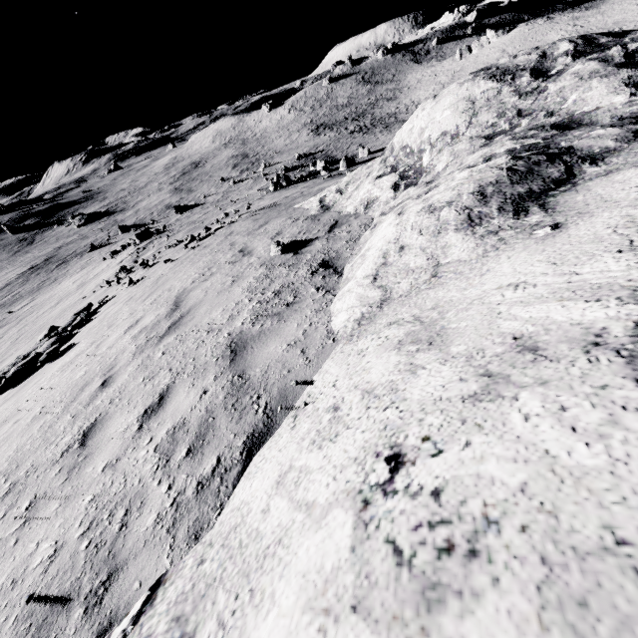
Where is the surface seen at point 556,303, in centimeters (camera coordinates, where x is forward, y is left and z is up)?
(195, -146, 9)

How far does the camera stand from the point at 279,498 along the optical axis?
193 cm

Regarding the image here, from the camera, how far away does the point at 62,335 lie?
1125 cm

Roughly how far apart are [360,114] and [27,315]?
7221cm

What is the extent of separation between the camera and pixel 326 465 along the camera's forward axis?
1898mm

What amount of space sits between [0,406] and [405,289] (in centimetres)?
1033

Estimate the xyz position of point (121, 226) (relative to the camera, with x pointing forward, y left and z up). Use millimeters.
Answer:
(51125, 31713, 14778)

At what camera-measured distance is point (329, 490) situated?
1.70 meters

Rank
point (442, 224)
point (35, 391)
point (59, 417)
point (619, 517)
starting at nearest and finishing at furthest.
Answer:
point (619, 517)
point (442, 224)
point (59, 417)
point (35, 391)

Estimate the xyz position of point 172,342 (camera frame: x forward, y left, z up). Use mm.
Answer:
(5324, 2437, -391)

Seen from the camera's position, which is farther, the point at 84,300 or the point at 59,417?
the point at 84,300

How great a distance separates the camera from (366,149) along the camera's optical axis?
37531 millimetres

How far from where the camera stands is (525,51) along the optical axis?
6.54 m

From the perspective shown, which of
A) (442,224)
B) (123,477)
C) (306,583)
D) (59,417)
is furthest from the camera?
(59,417)

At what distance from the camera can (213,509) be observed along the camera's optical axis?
234cm

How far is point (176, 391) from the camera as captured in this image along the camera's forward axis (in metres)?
3.95

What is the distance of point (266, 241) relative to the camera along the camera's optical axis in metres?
8.44

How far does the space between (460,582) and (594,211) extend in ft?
10.2

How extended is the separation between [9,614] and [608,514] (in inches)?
150

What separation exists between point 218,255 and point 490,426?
9.15m

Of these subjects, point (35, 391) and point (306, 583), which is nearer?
point (306, 583)

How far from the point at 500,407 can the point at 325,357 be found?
6.29 feet

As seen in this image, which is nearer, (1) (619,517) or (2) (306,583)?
(1) (619,517)
